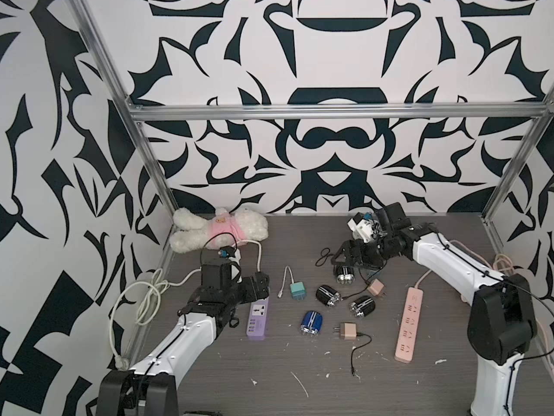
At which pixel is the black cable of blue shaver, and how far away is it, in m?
(359, 333), 0.921 m
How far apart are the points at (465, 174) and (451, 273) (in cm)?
67.0
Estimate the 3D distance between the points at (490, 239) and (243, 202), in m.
0.919
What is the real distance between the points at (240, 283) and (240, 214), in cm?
34.8
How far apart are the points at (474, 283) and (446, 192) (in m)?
0.725
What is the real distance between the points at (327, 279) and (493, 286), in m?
0.569
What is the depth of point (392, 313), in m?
0.966
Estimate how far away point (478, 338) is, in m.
0.551
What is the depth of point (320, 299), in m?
0.980
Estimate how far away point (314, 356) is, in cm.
89.6
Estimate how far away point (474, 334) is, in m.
0.560
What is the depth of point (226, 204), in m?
1.223
